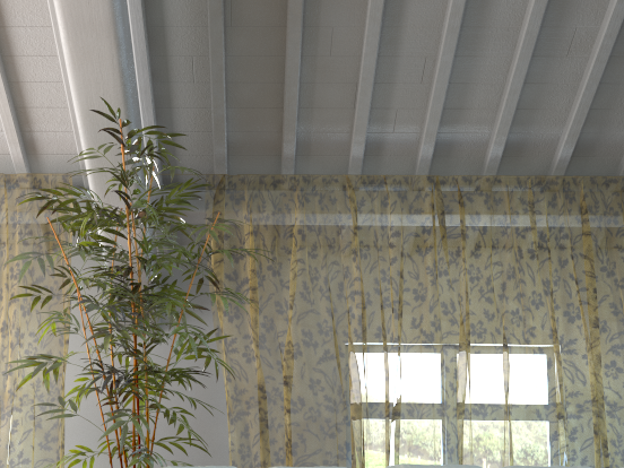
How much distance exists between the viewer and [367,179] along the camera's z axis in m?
12.4

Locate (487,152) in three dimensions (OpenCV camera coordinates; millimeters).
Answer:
(1088, -506, 6420)

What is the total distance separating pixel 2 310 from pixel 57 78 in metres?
6.89

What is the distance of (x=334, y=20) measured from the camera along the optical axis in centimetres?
559

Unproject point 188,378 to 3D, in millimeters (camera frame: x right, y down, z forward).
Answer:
(-617, 719, 4945)

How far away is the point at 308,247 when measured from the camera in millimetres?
12530

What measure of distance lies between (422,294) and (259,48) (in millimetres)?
6773

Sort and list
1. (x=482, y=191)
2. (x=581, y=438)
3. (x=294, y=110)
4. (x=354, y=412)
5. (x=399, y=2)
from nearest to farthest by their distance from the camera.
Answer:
(x=399, y=2)
(x=294, y=110)
(x=581, y=438)
(x=482, y=191)
(x=354, y=412)

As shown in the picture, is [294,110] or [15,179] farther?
[15,179]

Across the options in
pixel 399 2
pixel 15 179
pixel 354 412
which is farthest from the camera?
pixel 354 412

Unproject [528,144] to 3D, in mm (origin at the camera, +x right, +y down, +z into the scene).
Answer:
(1333, -551, 6410)

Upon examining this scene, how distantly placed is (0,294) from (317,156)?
8.28 m

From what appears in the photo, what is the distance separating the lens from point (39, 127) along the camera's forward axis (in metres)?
6.13

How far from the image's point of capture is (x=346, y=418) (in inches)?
449

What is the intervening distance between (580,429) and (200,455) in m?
5.94

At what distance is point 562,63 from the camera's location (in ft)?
19.4

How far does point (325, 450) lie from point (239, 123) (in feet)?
21.1

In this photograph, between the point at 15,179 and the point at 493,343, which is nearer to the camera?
the point at 493,343

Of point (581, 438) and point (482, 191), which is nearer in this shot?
point (581, 438)

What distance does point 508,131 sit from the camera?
6224 millimetres

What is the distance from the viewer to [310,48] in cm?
573

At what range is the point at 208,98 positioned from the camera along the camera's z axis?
6.00 metres

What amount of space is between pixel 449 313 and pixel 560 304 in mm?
1271
